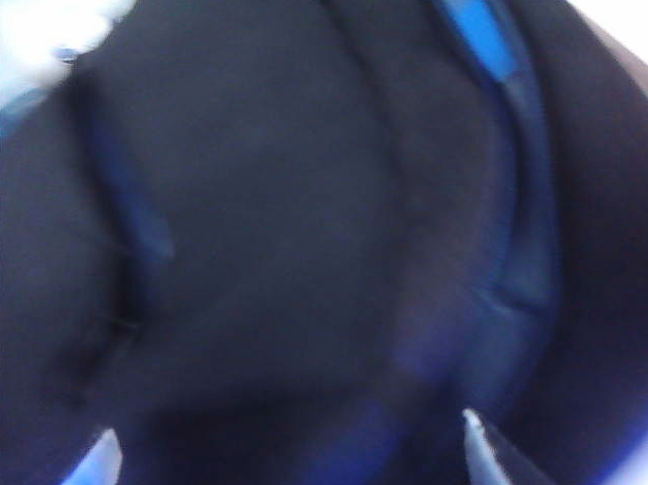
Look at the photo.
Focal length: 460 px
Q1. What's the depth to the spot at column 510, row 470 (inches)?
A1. 3.0 inches from the camera.

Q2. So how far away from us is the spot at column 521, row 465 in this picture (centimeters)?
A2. The depth is 7.7 centimeters.

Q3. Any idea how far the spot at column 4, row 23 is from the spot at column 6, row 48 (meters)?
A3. About 0.023 meters.

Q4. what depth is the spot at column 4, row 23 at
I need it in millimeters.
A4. 439 millimeters or so.

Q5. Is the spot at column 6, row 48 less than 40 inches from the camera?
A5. yep

